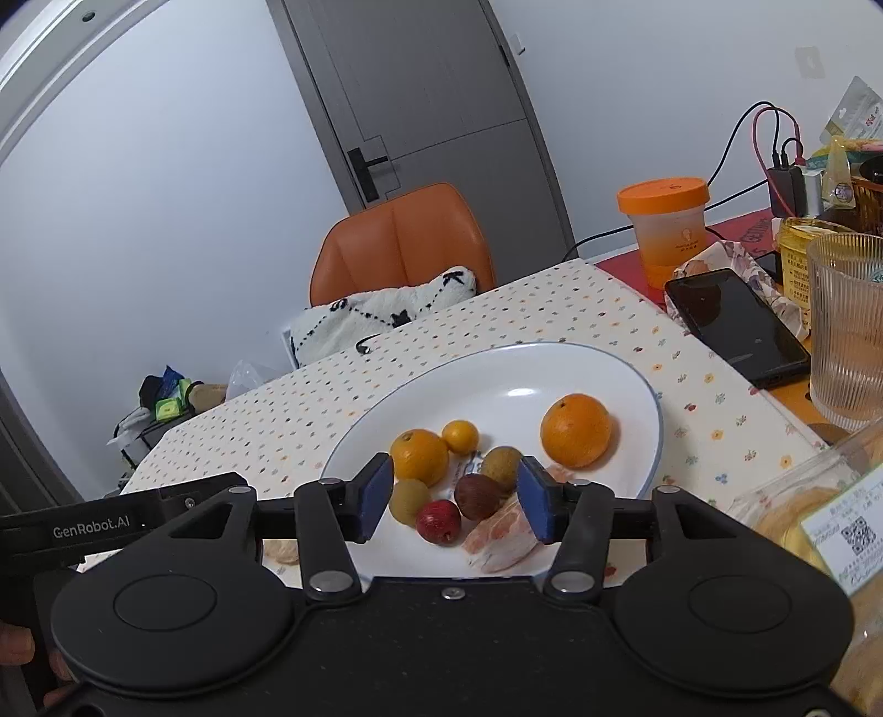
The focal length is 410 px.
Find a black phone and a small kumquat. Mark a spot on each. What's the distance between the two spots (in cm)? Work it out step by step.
Black phone: at (739, 326), depth ≈ 26.1 cm
Small kumquat: at (459, 437), depth ≈ 26.1 cm
Offset across the image ≈ 22.9 cm
Depth offset = 26.1 − 26.1 = 0.0 cm
Total distance = √(offset across the image² + depth offset²) = √(22.9² + 0.0²) = 22.9 cm
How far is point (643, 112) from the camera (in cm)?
86.6
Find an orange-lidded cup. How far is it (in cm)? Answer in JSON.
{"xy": [665, 232], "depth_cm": 35.6}
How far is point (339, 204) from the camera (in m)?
1.582
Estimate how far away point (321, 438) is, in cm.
37.2
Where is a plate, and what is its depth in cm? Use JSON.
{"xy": [552, 374], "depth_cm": 28.4}
